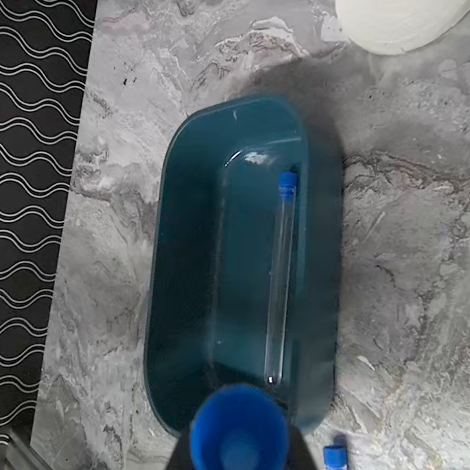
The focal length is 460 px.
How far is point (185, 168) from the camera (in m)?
0.423
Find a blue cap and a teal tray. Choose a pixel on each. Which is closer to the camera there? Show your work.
Blue cap: pixel (241, 431), depth ≈ 7.7 cm
Teal tray: pixel (246, 140), depth ≈ 41.6 cm
Depths: 7.7 < 41.6
Closer to the camera: blue cap
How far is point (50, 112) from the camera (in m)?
0.742
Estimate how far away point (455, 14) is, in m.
0.309
